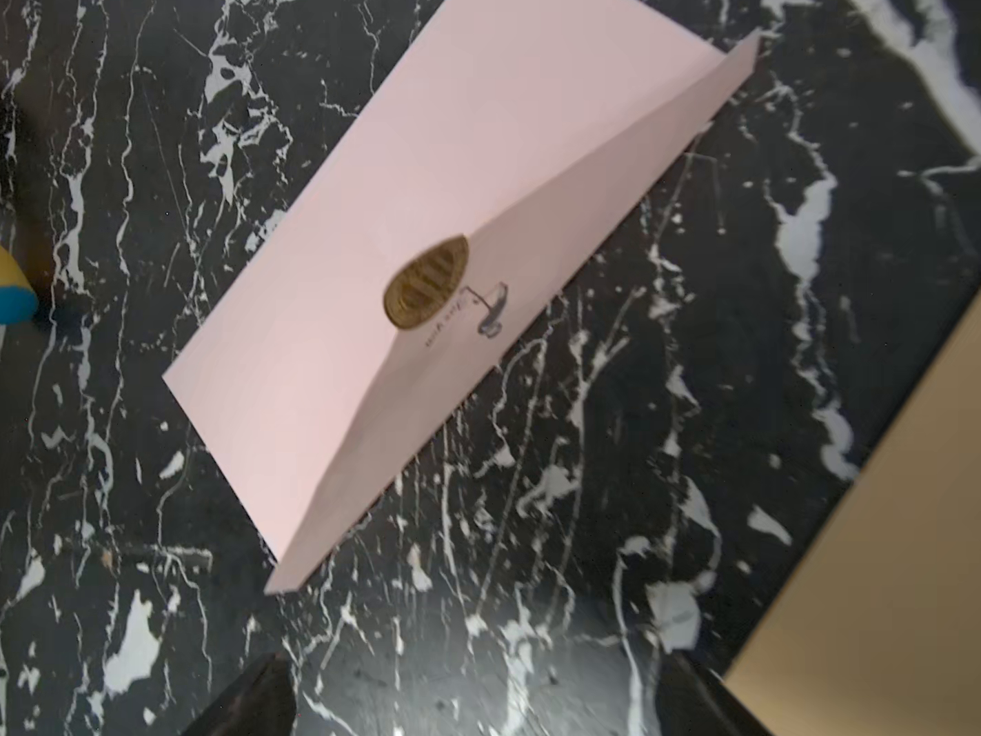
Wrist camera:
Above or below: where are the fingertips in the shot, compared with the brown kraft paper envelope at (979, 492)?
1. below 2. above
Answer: 1. below
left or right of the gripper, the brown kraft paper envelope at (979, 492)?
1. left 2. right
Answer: 2. right
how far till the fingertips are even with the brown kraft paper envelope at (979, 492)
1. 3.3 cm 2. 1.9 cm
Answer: 1. 3.3 cm
